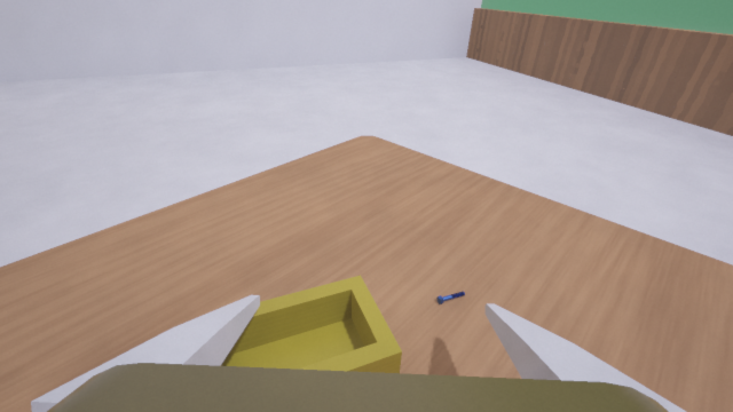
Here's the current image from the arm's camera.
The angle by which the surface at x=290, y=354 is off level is 0 deg.
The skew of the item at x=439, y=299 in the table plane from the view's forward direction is 69 deg.
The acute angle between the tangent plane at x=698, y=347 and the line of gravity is 90 deg.
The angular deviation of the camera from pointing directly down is 58 deg.
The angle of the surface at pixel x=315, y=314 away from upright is 0 deg.
